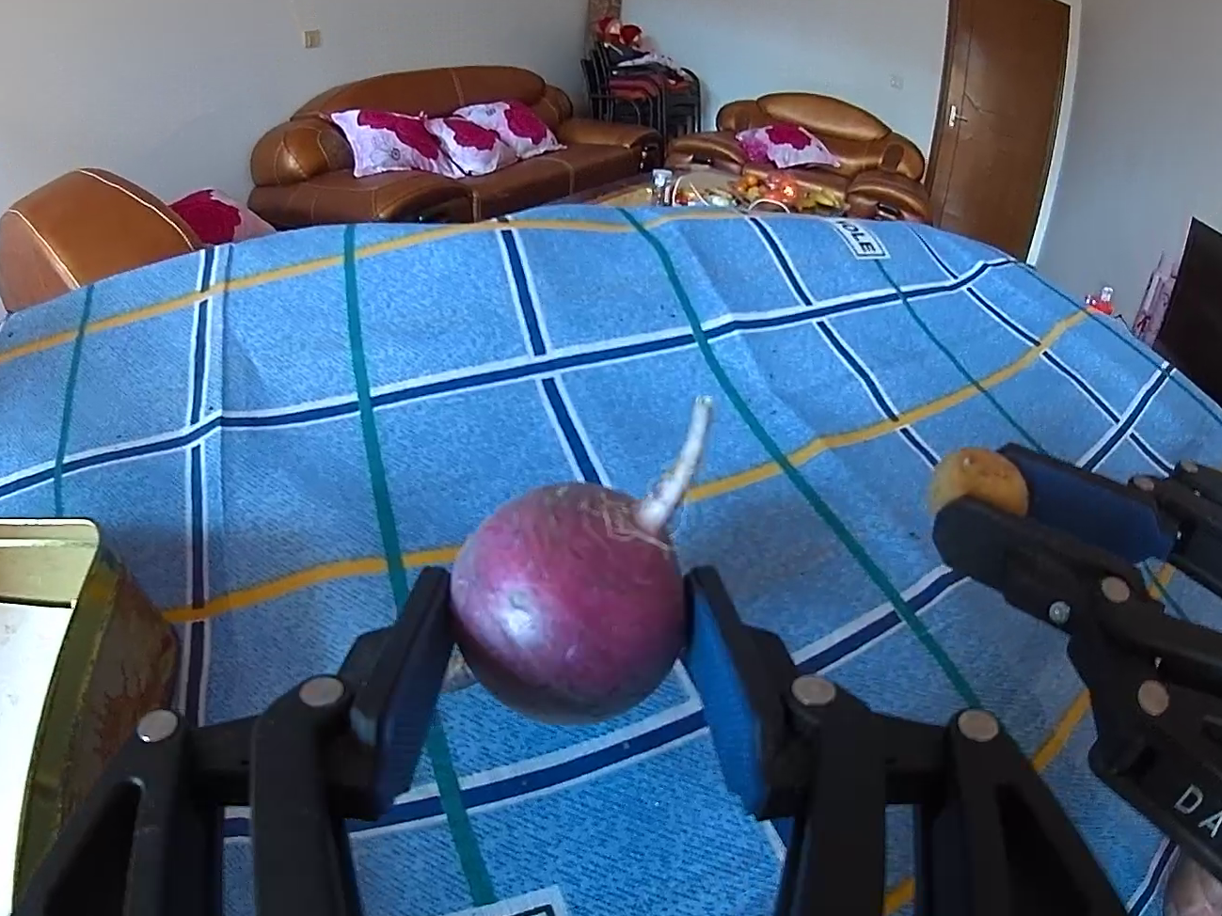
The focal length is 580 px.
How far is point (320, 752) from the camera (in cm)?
6.4
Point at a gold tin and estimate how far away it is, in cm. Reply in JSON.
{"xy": [116, 664], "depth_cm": 11.1}
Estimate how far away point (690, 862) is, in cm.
11.0
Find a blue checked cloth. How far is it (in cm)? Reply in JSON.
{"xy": [289, 422], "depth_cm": 21.4}
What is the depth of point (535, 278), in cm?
25.7
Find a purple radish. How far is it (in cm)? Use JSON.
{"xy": [571, 622], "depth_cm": 9.2}
